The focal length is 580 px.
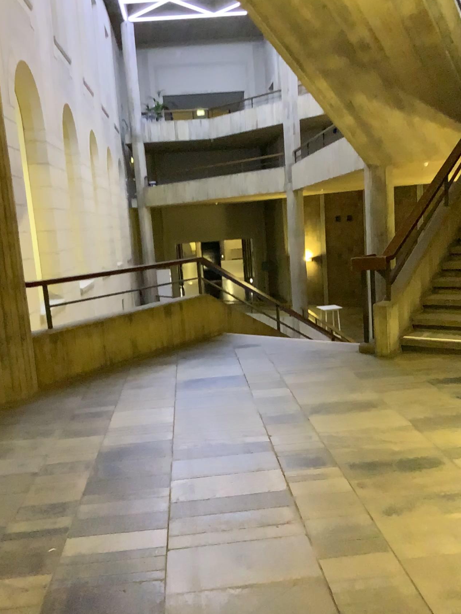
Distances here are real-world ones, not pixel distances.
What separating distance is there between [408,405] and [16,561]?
262 cm

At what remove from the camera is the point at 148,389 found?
472cm

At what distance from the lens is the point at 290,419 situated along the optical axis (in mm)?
3839

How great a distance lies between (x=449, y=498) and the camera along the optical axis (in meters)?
2.69

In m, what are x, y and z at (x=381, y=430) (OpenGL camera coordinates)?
(0.92, -0.75, -3.56)

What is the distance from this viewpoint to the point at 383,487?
2.84 m

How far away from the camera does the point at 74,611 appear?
2087mm

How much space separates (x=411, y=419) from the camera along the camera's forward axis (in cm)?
369

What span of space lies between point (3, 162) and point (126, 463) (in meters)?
2.61

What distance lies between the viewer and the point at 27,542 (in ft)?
8.40

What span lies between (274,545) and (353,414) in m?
1.62

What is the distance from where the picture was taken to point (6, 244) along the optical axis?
456cm

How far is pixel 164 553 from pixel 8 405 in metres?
2.72

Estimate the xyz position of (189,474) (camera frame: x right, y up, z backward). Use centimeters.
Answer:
(-22, -90, -312)

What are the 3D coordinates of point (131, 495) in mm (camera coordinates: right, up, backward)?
(-492, -945, -2914)

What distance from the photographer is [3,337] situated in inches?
182
